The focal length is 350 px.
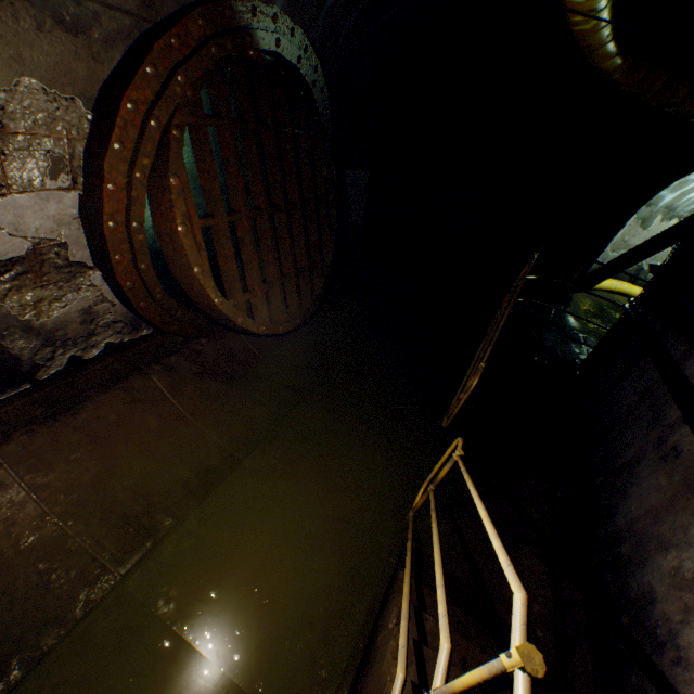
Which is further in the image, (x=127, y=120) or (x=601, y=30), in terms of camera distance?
(x=601, y=30)

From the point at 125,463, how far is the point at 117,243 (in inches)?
72.7

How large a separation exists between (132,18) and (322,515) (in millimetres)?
3952

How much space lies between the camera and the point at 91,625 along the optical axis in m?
2.31

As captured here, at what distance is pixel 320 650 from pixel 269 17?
484 cm

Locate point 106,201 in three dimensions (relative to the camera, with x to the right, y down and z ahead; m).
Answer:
(-1.60, -0.97, 2.32)

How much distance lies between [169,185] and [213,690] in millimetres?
3349

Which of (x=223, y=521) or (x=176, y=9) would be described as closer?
(x=176, y=9)

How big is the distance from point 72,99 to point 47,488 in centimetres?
268

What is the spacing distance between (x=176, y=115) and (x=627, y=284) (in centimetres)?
1445

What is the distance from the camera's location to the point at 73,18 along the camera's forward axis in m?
1.86

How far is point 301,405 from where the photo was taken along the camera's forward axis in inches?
173

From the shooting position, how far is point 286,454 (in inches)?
148

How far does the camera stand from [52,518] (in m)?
2.55

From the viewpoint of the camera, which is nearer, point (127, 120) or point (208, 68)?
point (127, 120)

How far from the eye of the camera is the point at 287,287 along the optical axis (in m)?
4.02

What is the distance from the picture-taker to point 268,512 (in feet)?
10.6

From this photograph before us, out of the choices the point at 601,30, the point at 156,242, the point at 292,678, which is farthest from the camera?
the point at 156,242

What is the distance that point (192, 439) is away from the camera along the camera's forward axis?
134 inches

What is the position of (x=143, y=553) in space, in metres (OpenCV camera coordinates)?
(-1.53, 1.55, 2.60)

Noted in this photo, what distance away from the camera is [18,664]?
2.01 meters

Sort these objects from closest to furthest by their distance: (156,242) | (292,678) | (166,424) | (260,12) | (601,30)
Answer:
(292,678) < (260,12) < (166,424) < (601,30) < (156,242)

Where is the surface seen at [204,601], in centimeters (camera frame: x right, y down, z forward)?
(-106, 189, 258)
